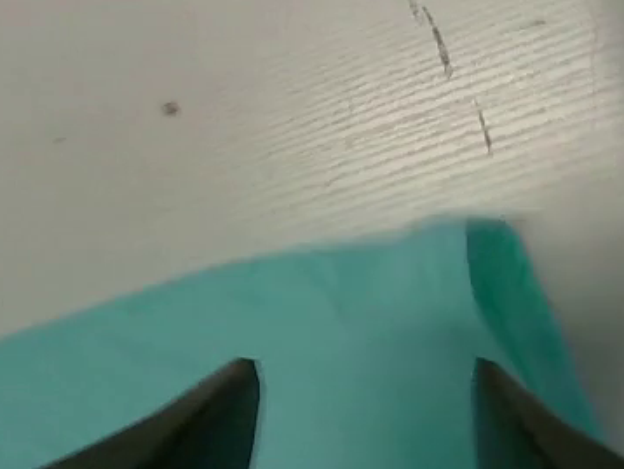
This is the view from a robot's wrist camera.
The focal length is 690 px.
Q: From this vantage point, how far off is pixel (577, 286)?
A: 23.6 cm
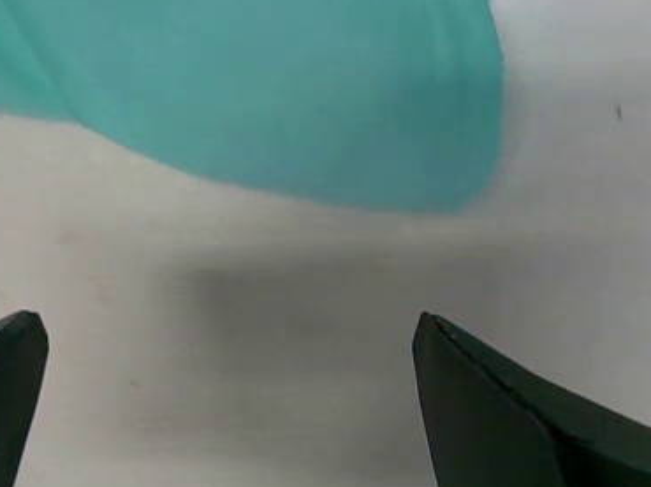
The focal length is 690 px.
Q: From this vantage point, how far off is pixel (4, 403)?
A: 12.1 cm
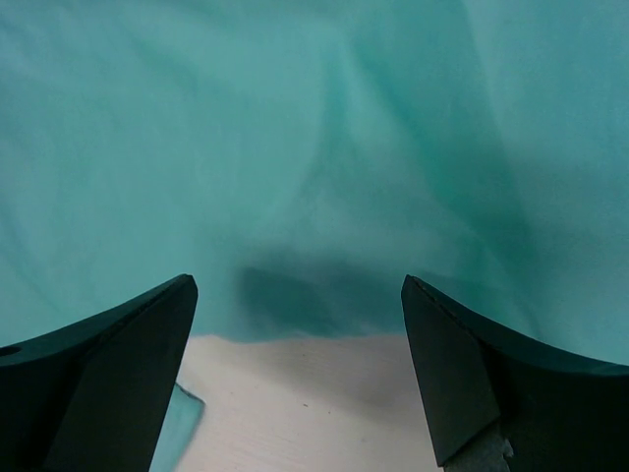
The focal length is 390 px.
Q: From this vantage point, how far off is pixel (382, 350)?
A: 19.3 cm
